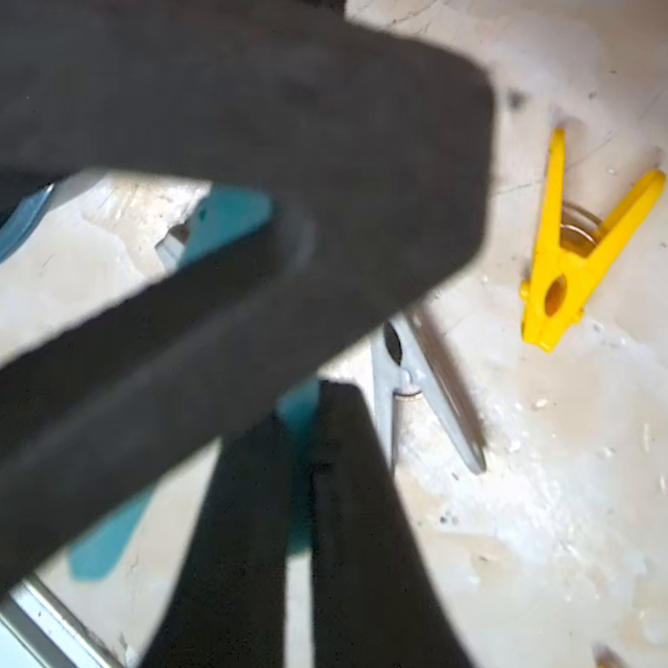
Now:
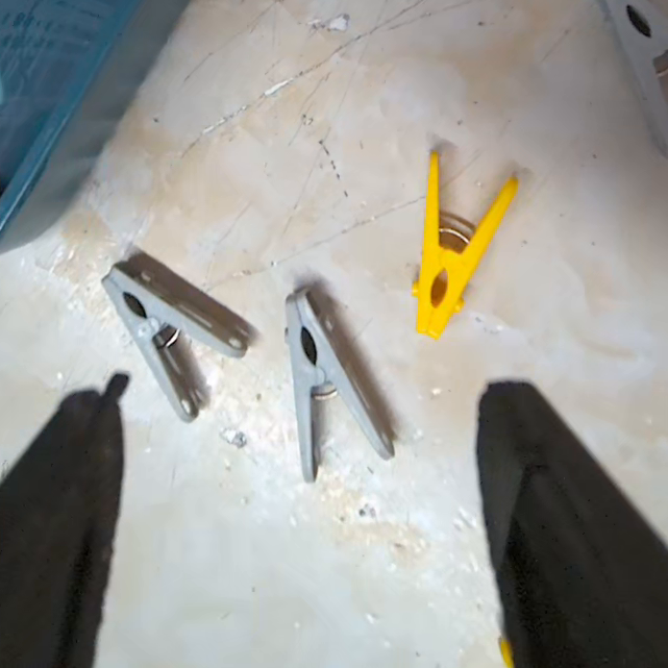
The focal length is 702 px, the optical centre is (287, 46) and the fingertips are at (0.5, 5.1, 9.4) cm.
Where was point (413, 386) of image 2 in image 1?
[511, 393]
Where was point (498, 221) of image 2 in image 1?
[637, 222]
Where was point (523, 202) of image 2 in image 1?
[667, 199]
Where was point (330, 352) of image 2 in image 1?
[418, 351]
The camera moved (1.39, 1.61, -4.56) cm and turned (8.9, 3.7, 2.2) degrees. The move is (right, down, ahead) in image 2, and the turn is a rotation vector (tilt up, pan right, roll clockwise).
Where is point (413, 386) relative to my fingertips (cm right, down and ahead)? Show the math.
In image 1: (511, 393)
Lens distortion: small
With the camera's turn undone = (511, 393) rotated by (-8.9, -3.7, -2.2) degrees = (497, 523)
Parallax in y = 523 - 386 = 137 px
Pixels from centre = 523 - 46 = 477 px
Depth = (focal length * move down - pixels from centre * move ahead) / parallax = (702 * 1.61 - 477 * (-4.56)) / 137 = (1130.22 - (-2175.12)) / 137 = 3305.34 / 137 = 24.1 cm
Right of the camera ~ 4.3 cm
Down from the camera ~ 10.9 cm
Offset = (right, down, depth) - fingertips = (4.3, 10.9, 24.1) - (0.5, 5.1, 9.4) = (3.8, 5.8, 14.7) cm
Between the fingers? no
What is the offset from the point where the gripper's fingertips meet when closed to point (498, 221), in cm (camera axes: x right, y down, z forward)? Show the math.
In image 1: (637, 222)
Lens distortion: small
With the camera's turn undone = (637, 222) rotated by (-8.9, -3.7, -2.2) degrees = (607, 323)
Parallax in x = 607 - 498 = 109 px
Pixels from centre = 607 - 287 = 320 px
Depth = (focal length * move right - pixels from centre * move ahead) / parallax = (702 * 1.39 - 320 * (-4.56)) / 109 = (975.78 - (-1459.2)) / 109 = 2434.98 / 109 = 22.3 cm
Right of the camera ~ 6.7 cm
Down from the camera ~ 5.2 cm
Offset = (right, down, depth) - fingertips = (6.7, 5.2, 22.3) - (0.5, 5.1, 9.4) = (6.2, 0.1, 12.9) cm
Between the fingers? no
